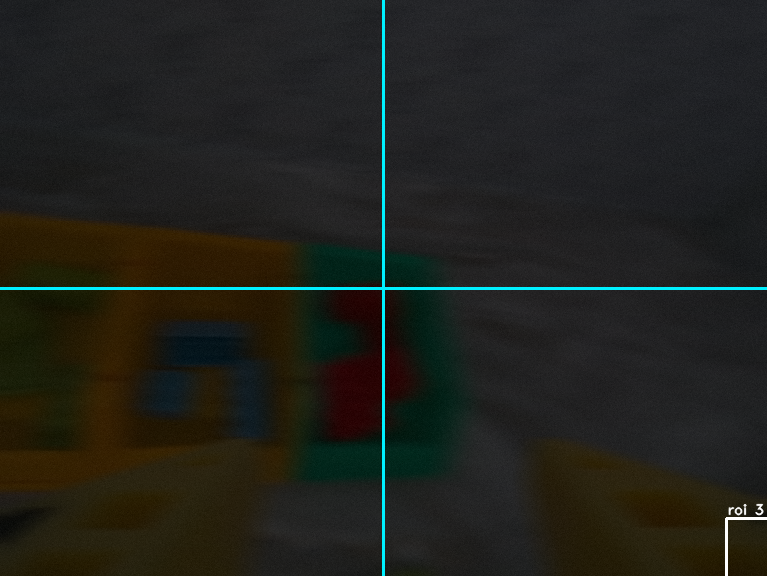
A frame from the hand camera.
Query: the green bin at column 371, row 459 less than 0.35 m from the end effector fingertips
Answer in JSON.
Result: {"answer": true}
